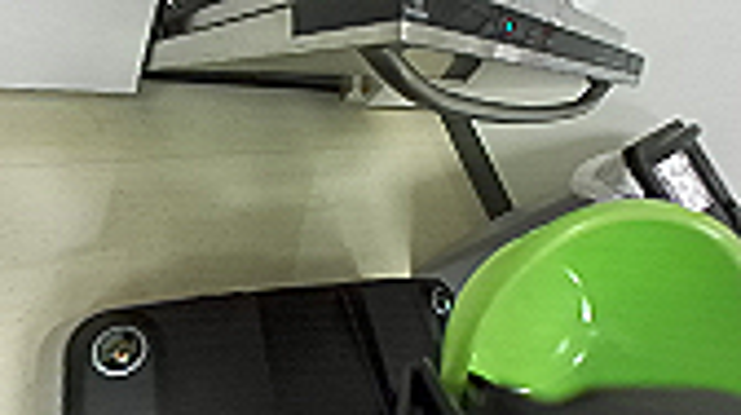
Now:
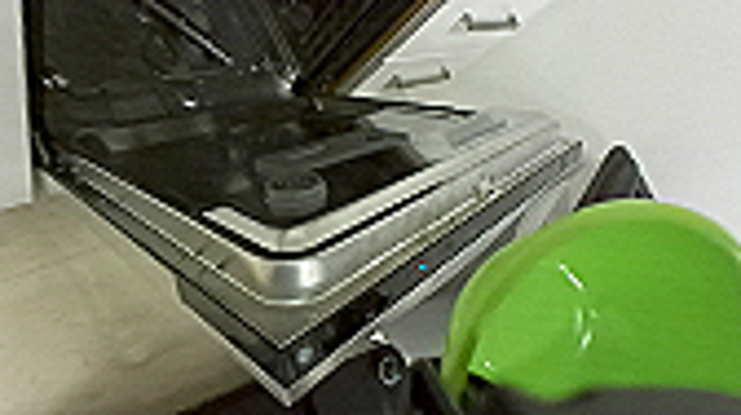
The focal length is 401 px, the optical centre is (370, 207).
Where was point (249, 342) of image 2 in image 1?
[363, 10]
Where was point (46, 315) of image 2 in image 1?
[125, 202]
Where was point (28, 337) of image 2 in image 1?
[107, 216]
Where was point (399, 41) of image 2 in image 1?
out of view
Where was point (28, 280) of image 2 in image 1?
[116, 169]
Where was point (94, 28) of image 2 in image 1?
out of view
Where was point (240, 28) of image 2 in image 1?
out of view
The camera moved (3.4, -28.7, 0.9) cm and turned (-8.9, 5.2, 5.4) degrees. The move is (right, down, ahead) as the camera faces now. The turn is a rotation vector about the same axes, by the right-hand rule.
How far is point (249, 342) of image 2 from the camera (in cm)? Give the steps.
In image 1: (363, 10)
Lens distortion: small
Corrected for the turn = (363, 10) rotated by (8.9, -5.2, -5.4) degrees = (300, -73)
Disparity in y = -73 - 342 = -415 px
Pixels from centre = -73 - 207 = -280 px
Depth = (focal length * move down - pixels from centre * move ahead) / disparity = (401 * (-28.7) - (-280) * 0.9) / (-415) = (-11508.7 - (-252)) / (-415) = -11256.7 / (-415) = 27.1 cm
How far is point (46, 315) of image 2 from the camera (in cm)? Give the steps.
In image 1: (125, 202)
Lens distortion: small
Corrected for the turn = (125, 202) rotated by (8.9, -5.2, -5.4) degrees = (67, 164)
Disparity in y = 164 - 315 = -151 px
Pixels from centre = 164 - 207 = -43 px
Depth = (focal length * move down - pixels from centre * move ahead) / disparity = (401 * (-28.7) - (-43) * 0.9) / (-151) = (-11508.7 - (-38.7)) / (-151) = -11470 / (-151) = 76.0 cm
